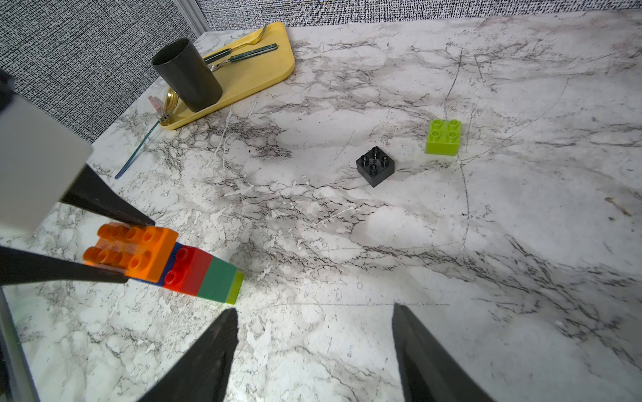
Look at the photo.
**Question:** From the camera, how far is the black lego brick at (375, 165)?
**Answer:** approximately 25.5 cm

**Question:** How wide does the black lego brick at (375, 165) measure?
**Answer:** approximately 3.5 cm

